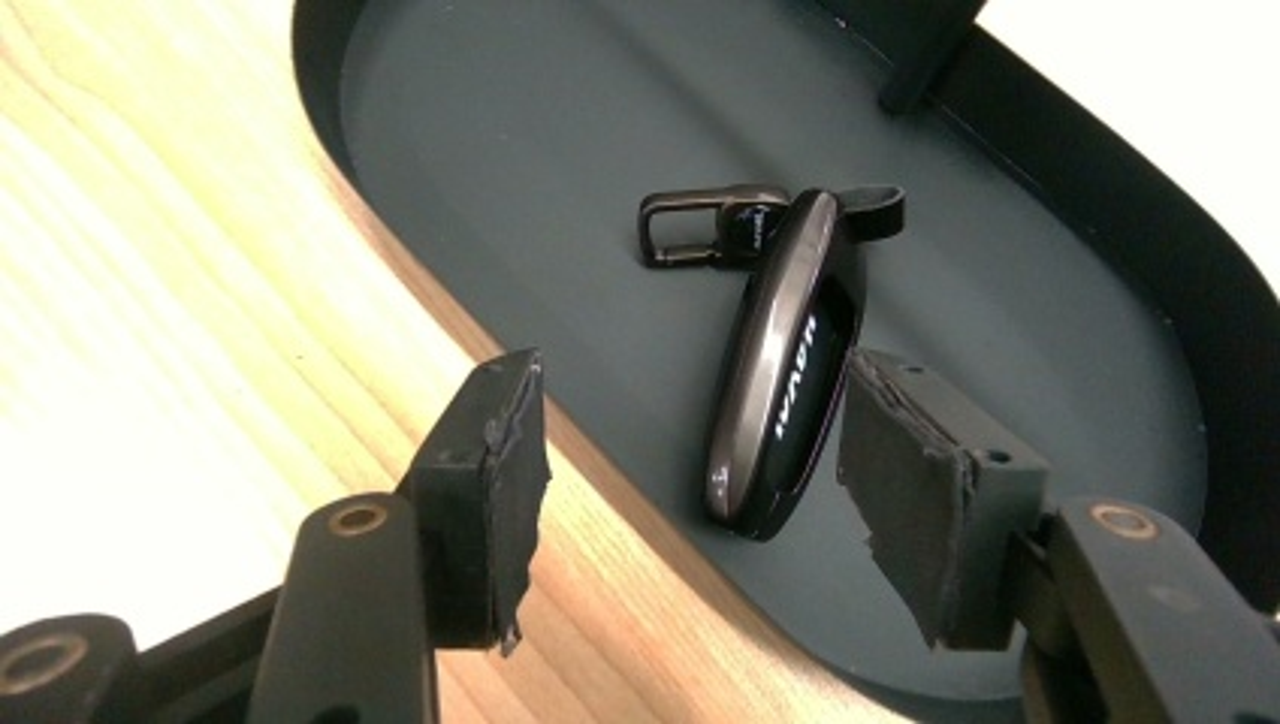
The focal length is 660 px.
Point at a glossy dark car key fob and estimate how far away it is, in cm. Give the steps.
Location: (750, 206)
Endpoints: (715, 191), (715, 263)
Apparent size = 263 − 191 = 72 px
Physical size ≈ 2.1 cm
Depth = focal length × physical size / apparent size = 660 × 2.1 / 72 = 19.2 cm
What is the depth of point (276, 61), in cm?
20.4
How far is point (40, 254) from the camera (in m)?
0.187
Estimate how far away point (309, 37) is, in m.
0.188
